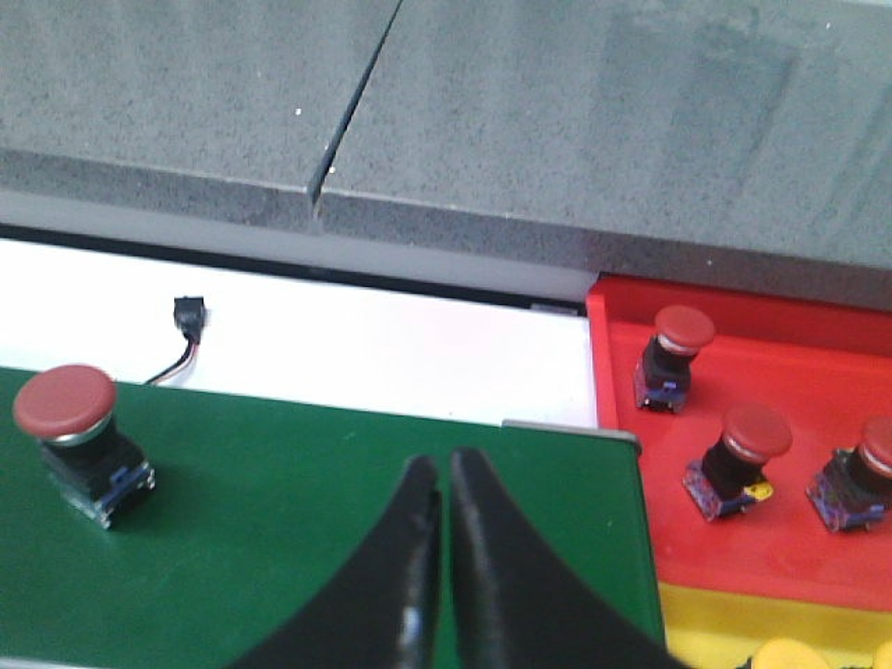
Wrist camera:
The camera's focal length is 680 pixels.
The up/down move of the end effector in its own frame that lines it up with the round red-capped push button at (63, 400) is 0.056 m down.
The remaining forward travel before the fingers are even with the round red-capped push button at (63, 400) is 0.148 m.
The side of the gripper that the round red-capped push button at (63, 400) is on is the left.
